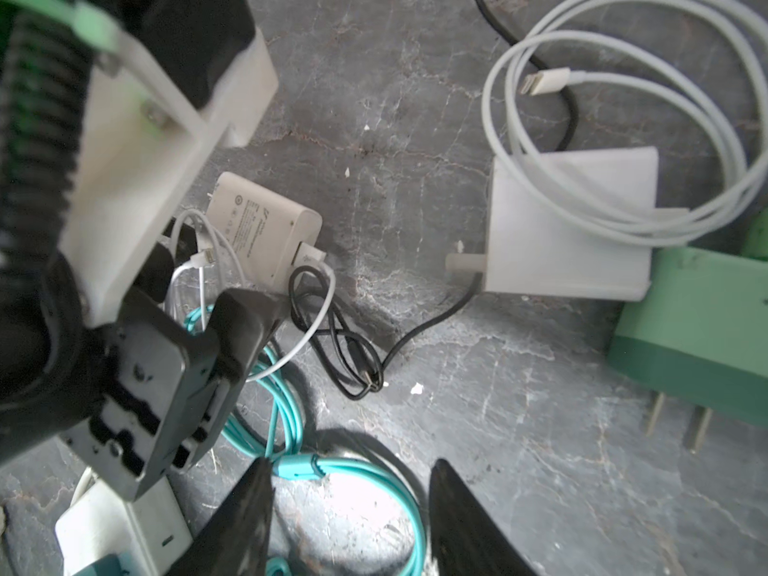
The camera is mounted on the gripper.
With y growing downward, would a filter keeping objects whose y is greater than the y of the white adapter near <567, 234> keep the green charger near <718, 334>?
yes
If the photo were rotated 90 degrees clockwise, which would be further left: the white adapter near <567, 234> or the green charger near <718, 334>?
the green charger
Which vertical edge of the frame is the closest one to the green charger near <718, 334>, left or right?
right
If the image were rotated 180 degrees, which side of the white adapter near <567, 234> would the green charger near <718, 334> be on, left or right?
left
